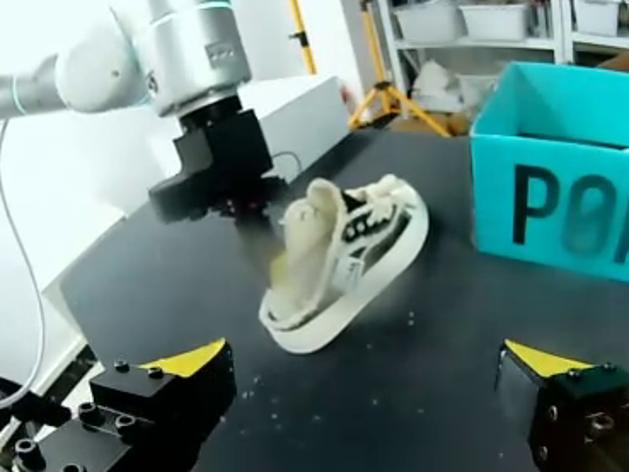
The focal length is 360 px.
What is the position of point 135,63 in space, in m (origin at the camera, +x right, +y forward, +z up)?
(-0.170, 0.274, 0.153)

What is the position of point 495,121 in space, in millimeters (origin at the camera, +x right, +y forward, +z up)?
(215, 379, 139)

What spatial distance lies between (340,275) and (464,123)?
6.914 feet

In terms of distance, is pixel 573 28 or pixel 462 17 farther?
pixel 462 17

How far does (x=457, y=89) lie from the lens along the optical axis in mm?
2234

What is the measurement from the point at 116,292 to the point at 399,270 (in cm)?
49.6

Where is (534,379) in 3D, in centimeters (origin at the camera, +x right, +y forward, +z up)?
(5.5, 7.4, -3.8)

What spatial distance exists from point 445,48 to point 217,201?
8.349ft

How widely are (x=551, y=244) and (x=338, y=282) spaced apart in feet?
0.763

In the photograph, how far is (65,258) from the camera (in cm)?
111.9

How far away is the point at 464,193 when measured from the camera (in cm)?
49.2

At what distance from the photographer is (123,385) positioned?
7.3 cm

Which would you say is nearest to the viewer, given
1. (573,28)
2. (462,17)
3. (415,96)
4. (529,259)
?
(529,259)

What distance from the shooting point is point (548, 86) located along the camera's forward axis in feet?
1.444

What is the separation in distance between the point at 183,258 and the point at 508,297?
1.639 feet

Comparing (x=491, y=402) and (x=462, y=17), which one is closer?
(x=491, y=402)

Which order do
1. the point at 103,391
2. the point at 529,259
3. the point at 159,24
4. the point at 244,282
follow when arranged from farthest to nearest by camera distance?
1. the point at 244,282
2. the point at 529,259
3. the point at 159,24
4. the point at 103,391

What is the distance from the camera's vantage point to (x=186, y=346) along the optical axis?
1.407ft

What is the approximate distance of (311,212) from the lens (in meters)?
0.400

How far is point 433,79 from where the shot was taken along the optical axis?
7.671 ft

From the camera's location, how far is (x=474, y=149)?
12.50 inches

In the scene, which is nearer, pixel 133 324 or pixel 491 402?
pixel 491 402

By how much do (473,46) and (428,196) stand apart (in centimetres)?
220.5
